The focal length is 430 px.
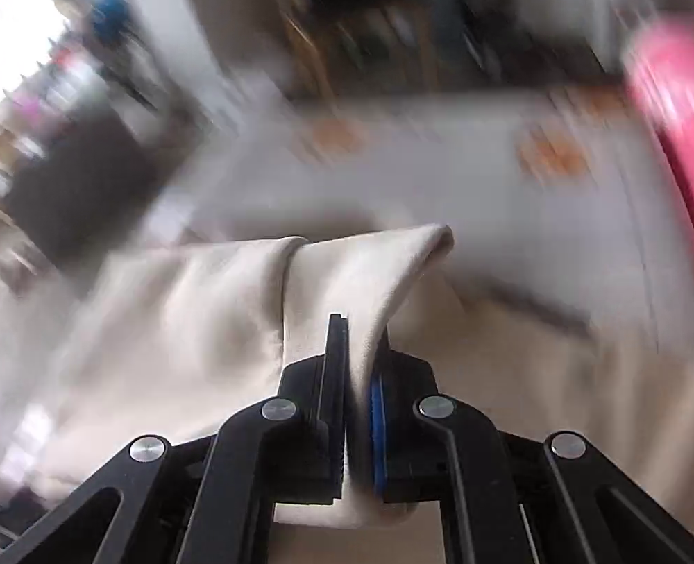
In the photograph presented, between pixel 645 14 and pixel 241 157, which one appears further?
pixel 645 14

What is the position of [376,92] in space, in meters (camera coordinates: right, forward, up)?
(0.112, 1.504, 0.714)

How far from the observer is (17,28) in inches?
62.79

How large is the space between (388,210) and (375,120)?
0.587 feet

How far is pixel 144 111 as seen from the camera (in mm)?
1786

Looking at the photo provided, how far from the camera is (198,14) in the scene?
1.303 meters

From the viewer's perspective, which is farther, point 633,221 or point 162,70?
point 162,70

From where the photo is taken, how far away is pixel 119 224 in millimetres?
1424

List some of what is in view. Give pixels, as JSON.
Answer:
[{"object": "hoodie", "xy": [357, 291]}]

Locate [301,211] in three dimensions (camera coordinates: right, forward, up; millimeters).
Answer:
(-48, 448, 75)

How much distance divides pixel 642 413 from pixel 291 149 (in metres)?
0.485

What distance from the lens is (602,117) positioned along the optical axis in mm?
401

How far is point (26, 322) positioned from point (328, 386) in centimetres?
164.9

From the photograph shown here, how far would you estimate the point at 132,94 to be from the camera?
5.586 ft

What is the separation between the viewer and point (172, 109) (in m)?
1.679

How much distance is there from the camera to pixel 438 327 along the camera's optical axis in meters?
0.297

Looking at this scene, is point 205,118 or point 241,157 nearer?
point 241,157

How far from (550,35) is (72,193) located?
198.9cm
